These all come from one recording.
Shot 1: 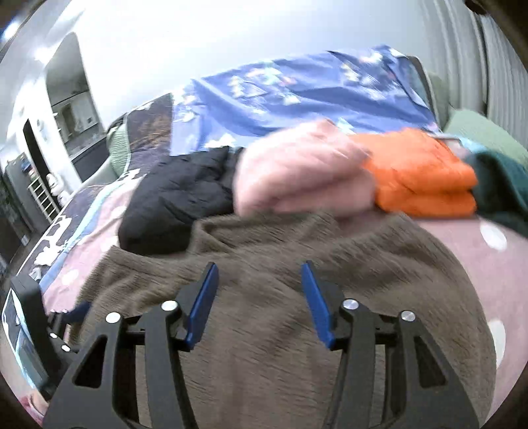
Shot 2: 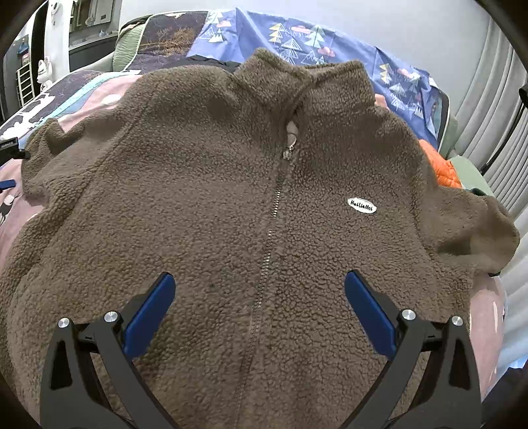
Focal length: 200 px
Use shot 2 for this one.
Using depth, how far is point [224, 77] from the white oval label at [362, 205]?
262 mm
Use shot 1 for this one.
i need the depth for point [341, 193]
258 mm
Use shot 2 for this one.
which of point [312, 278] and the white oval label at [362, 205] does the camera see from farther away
The white oval label at [362, 205]
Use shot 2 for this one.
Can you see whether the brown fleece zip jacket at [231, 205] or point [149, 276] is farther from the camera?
The brown fleece zip jacket at [231, 205]
